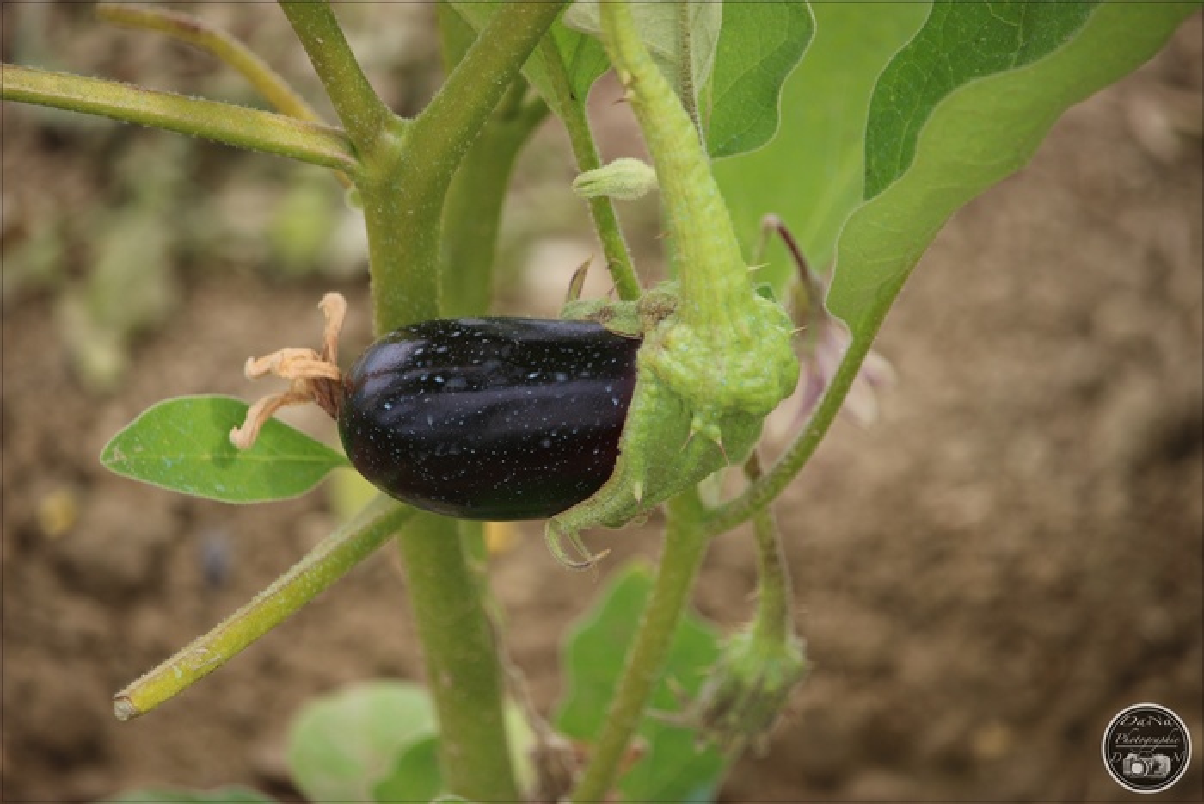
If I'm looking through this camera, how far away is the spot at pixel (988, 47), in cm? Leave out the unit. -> 50.1
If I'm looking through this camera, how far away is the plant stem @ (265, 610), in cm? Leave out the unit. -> 47.1
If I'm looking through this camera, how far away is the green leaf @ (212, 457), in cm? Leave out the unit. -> 52.9
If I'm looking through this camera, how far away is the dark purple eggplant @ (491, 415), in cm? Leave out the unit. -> 46.0
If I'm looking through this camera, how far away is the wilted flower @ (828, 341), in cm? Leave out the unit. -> 61.1
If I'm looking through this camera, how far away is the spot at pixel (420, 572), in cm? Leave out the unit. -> 56.5
